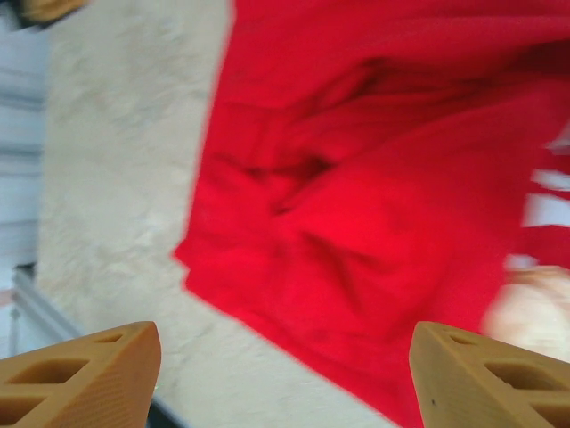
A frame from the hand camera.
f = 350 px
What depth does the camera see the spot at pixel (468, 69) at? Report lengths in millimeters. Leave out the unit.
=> 156
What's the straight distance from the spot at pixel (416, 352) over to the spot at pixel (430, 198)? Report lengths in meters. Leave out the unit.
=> 0.093
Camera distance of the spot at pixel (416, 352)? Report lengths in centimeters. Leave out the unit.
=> 9.1
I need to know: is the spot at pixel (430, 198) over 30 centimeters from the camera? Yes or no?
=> no
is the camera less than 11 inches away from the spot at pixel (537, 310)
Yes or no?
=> yes
